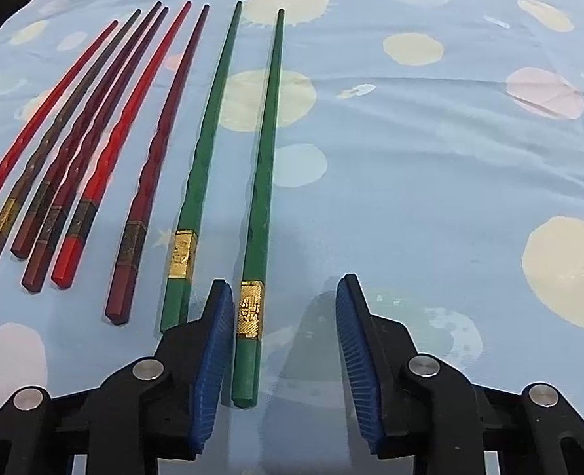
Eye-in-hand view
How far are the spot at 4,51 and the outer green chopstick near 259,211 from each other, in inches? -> 13
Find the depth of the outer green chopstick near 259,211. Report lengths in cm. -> 15
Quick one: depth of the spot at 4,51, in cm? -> 29
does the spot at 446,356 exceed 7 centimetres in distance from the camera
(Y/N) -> Y.
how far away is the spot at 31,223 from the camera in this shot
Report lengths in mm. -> 158
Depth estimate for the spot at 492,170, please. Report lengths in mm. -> 155
